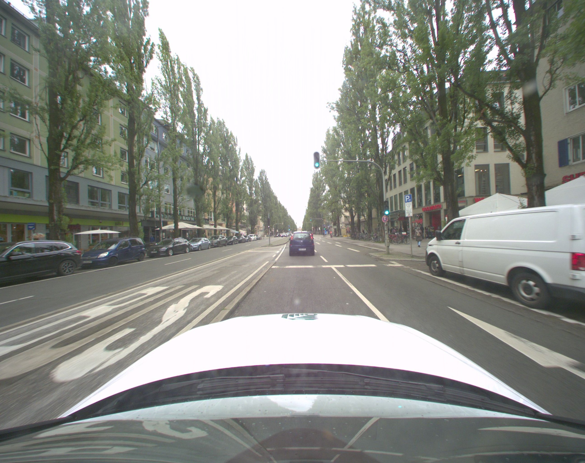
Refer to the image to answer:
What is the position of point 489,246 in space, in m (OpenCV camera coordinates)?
(4.55, 0.39, 5.17)

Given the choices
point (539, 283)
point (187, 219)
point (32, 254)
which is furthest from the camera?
point (187, 219)

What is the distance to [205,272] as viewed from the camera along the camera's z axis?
28.6ft

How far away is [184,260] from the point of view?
1436 centimetres

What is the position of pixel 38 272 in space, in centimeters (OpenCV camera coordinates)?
(-1063, 171, 900)

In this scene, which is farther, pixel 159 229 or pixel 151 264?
pixel 159 229

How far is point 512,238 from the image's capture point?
464 centimetres

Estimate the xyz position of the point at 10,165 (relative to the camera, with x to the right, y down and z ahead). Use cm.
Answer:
(-2188, -488, 1674)

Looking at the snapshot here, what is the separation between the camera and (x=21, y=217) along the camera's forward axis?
676 inches

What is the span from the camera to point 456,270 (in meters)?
6.29

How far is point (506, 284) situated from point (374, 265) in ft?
16.0

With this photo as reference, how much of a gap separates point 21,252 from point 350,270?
13191 mm

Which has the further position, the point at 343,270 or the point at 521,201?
the point at 521,201

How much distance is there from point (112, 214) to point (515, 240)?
31.3m

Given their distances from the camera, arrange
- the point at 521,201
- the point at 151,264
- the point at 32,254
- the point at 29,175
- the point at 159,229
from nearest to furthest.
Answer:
the point at 32,254
the point at 521,201
the point at 151,264
the point at 29,175
the point at 159,229

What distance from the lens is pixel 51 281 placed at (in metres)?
8.85

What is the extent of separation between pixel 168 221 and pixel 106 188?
416 inches

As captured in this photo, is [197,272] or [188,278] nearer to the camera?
[188,278]

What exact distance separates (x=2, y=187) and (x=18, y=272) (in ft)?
47.8

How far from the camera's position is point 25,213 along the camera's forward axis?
1746 cm

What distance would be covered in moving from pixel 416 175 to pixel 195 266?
14266 mm

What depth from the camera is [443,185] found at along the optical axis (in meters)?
14.4

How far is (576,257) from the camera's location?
11.7ft
